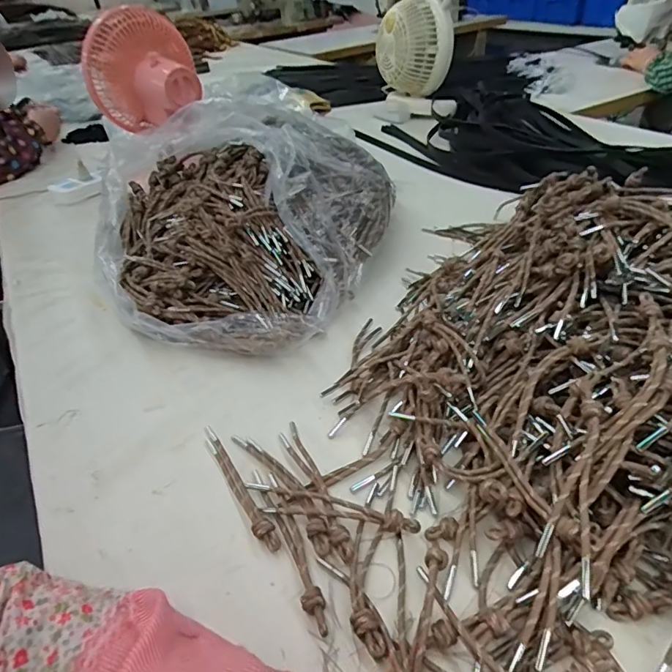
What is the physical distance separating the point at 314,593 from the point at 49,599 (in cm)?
16.8

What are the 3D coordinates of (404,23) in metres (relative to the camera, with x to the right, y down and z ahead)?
(0.165, -0.755, 1.178)

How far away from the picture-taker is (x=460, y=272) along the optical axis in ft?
2.096

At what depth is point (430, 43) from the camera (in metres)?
1.191

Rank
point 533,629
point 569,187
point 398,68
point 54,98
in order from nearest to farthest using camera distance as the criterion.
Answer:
point 533,629
point 569,187
point 398,68
point 54,98

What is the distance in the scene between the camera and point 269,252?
0.623 meters

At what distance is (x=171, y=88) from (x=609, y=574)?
4.172 feet

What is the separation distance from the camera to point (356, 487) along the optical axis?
0.429m

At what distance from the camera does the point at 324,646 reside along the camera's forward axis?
331 mm

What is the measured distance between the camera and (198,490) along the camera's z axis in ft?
1.416

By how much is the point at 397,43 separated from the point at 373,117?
18.7cm

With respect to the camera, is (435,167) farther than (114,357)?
Yes

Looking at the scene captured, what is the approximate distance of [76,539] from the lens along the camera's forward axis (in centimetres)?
40.9

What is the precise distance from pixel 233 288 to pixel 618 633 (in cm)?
50.2

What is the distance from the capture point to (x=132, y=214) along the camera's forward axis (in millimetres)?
745

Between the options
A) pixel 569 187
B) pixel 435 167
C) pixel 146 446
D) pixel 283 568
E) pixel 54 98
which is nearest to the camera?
pixel 283 568

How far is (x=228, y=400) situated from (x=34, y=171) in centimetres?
95.3

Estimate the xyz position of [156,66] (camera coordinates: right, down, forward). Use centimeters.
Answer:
(-37.4, -56.1, 101.8)

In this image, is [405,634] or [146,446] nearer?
[405,634]

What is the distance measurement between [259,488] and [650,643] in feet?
0.992

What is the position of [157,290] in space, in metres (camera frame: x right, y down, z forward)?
(-0.226, -0.058, 0.621)

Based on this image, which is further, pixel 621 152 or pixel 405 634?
pixel 621 152

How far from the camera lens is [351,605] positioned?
346 mm
